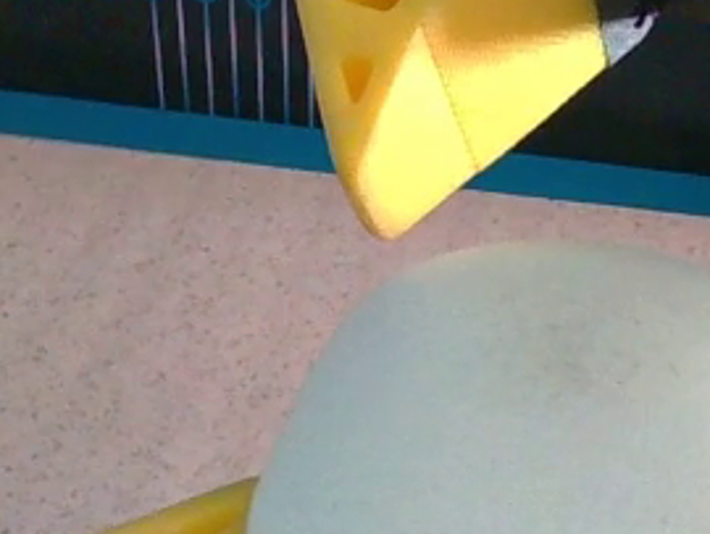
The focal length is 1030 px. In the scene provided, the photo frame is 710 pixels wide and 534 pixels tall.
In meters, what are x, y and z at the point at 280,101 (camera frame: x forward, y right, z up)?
(0.742, -0.052, 0.119)

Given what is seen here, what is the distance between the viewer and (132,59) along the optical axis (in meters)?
0.748

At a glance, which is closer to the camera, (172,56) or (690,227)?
(690,227)

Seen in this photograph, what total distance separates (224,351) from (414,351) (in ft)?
1.585

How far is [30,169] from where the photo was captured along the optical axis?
688 mm

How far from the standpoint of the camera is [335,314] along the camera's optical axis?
1.895ft

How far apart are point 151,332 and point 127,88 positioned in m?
0.262

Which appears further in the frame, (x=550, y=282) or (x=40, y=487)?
(x=40, y=487)

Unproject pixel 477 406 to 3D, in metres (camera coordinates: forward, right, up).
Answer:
(0.073, 0.009, -0.010)

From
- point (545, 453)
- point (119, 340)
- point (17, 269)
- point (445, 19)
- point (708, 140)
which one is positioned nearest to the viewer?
point (545, 453)

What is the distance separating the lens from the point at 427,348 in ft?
0.260

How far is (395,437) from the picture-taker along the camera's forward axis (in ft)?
0.235

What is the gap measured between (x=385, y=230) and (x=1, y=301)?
19.67 inches

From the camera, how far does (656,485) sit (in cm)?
6.6

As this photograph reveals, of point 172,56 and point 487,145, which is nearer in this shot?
point 487,145

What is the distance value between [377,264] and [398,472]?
0.542 meters

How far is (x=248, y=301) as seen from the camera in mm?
586

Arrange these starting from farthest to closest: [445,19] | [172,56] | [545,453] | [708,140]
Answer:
[172,56]
[708,140]
[445,19]
[545,453]

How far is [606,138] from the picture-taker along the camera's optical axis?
0.701 m

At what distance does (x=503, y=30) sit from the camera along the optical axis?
135mm

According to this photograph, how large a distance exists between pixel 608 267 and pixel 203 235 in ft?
1.842

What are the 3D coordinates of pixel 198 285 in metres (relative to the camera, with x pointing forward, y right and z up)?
(0.597, -0.085, -0.009)

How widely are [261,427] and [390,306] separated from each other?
43.6 centimetres
